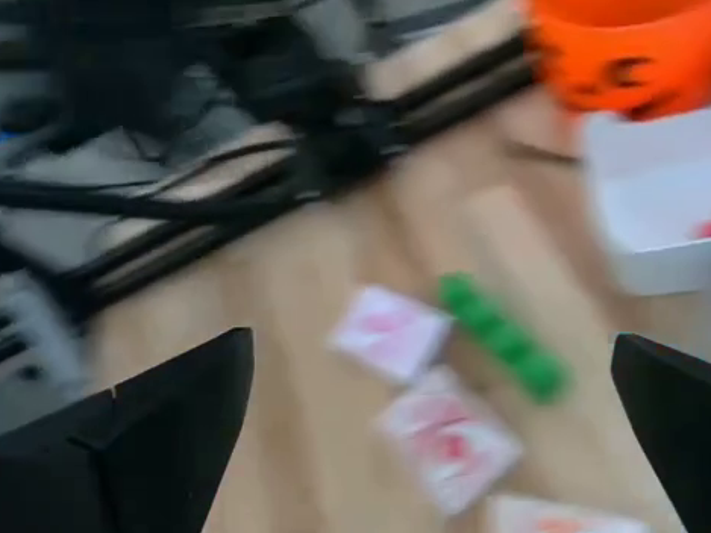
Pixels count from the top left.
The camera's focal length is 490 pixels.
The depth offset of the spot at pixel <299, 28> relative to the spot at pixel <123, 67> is 10.4 inches.
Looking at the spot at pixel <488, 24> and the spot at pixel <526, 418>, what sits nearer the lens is the spot at pixel <526, 418>.
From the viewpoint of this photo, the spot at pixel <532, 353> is 13.9 inches away.
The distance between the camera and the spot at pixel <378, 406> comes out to 16.4 inches.
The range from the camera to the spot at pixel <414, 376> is 15.8 inches.
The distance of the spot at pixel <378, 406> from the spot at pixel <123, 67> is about 12.4 inches.
